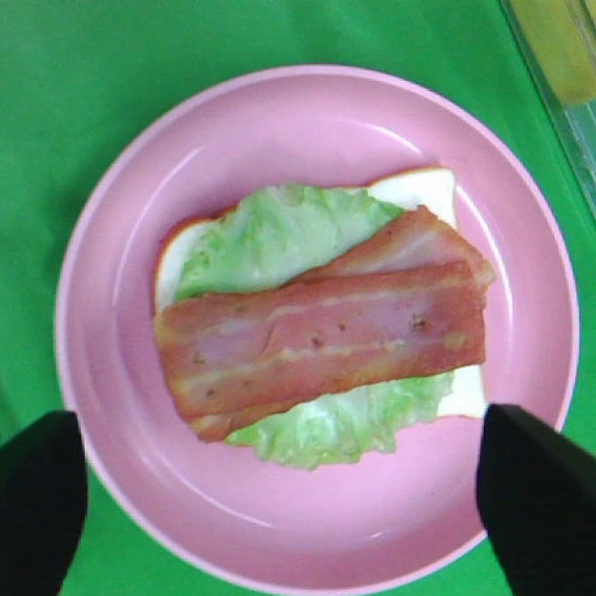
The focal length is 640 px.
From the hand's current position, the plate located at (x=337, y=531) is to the right.
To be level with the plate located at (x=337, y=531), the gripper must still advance 11.5 centimetres.
